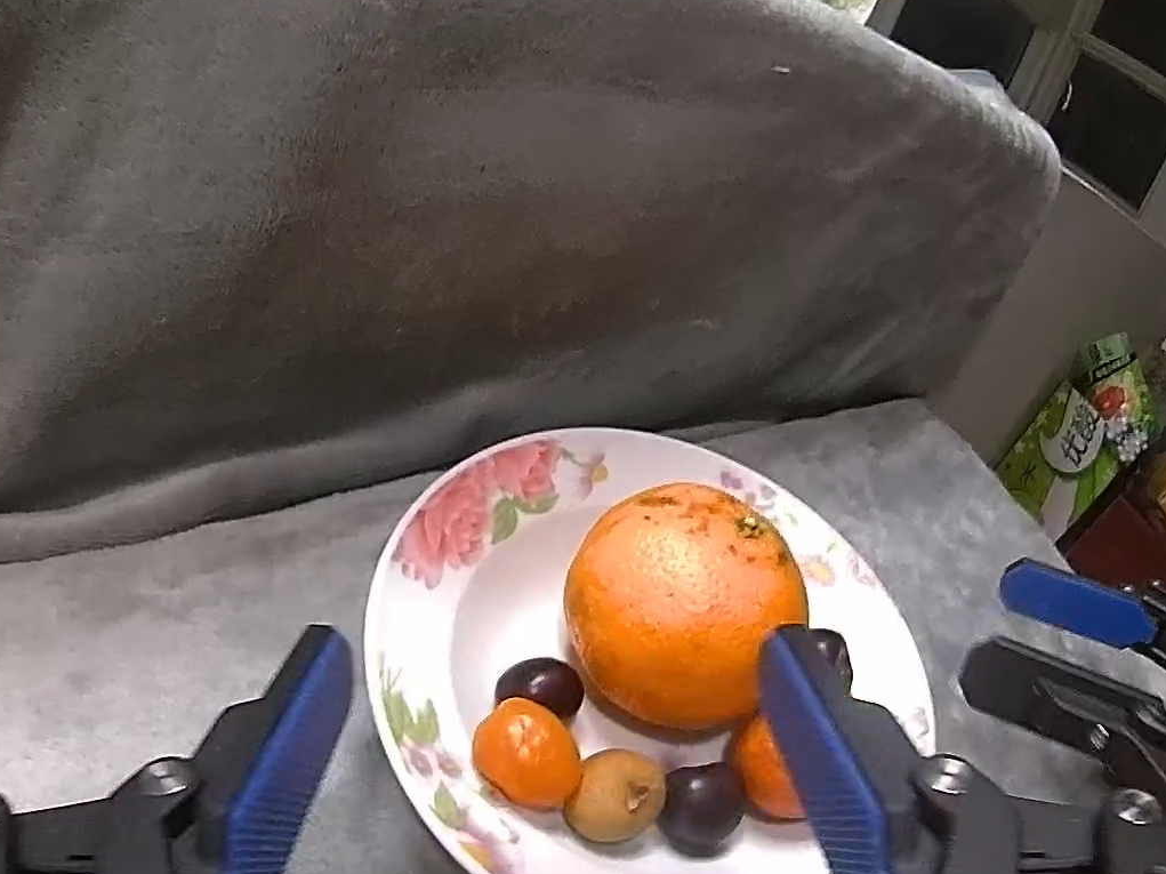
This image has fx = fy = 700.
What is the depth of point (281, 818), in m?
0.076
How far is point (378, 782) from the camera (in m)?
0.166
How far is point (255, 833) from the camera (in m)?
0.069
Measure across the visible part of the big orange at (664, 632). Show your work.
True size ≈ 6.7 cm
Edges: (620, 709), (741, 502)
Size in the image = √((741 - 620)² + (709 - 502)²) = 240 px
